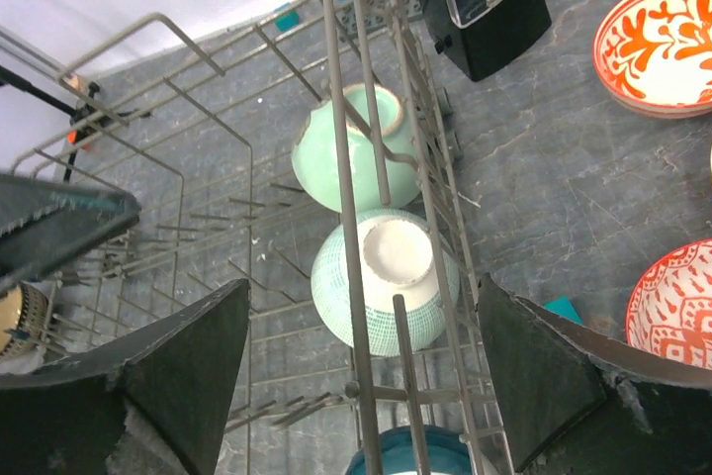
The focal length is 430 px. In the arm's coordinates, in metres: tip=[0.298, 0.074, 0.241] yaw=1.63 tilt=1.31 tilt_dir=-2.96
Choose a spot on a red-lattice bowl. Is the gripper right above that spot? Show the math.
Red-lattice bowl: pixel (685, 51)
Spot straight below the gripper: (363, 287)
Gap right in the image ≈ 0.180 m
Gap up in the image ≈ 0.220 m
Image right, in the arm's axes = (cos(yaw), sin(yaw)) = (cos(1.63), sin(1.63)) = (-0.059, 0.998)
Image up, in the arm's axes = (-sin(yaw), cos(yaw)) = (-0.998, -0.059)
Move = gap right × image right + gap up × image up = 0.180 × (-0.059, 0.998) + 0.220 × (-0.998, -0.059) = (-0.230, 0.167) m
Target = tip + move = (0.298, 0.074) + (-0.230, 0.167) = (0.068, 0.241) m
Distance to move = √((-0.230)² + 0.167²) = 0.284 m
Lined up (within 0.02 m)? 0.284 ≥ 0.02, so no
